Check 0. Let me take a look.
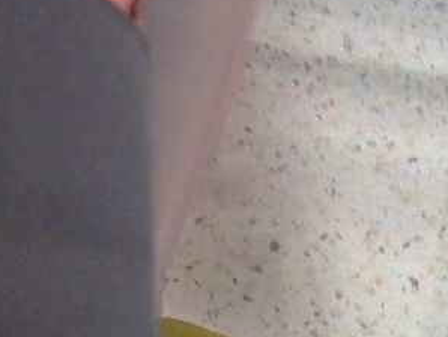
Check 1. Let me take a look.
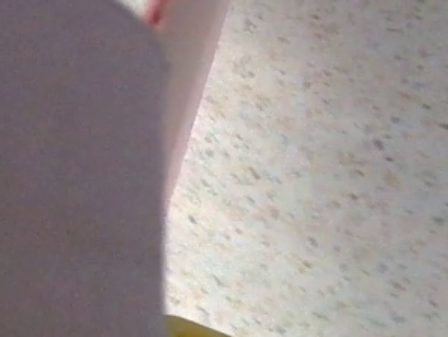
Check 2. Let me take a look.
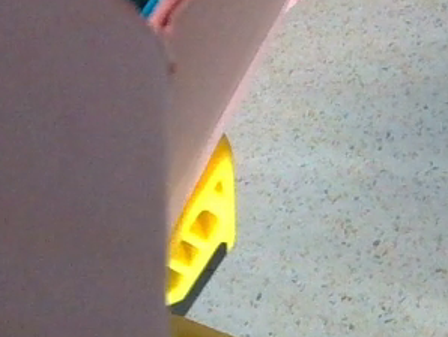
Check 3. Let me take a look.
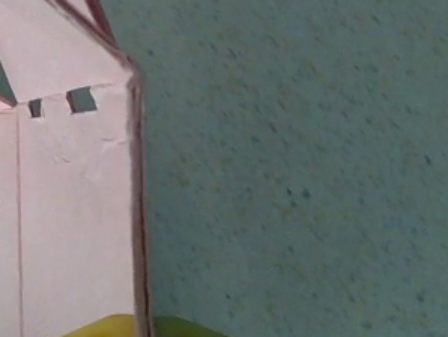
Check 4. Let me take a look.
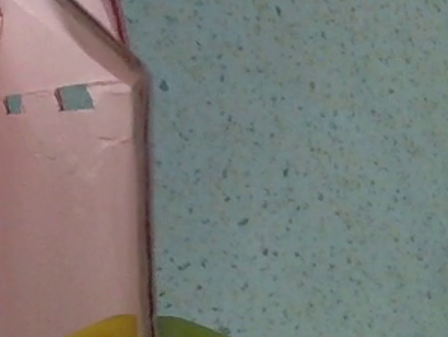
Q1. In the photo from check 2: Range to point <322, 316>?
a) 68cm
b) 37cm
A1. b) 37cm

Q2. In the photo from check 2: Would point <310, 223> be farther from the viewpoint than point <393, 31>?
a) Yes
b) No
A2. b) No

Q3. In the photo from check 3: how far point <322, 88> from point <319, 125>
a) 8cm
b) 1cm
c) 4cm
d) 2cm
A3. d) 2cm

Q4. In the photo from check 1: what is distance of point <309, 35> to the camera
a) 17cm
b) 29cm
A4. b) 29cm

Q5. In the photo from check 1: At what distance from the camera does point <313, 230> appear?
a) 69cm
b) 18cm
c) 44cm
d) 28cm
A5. d) 28cm

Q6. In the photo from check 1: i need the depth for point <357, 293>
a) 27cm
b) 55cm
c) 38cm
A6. a) 27cm

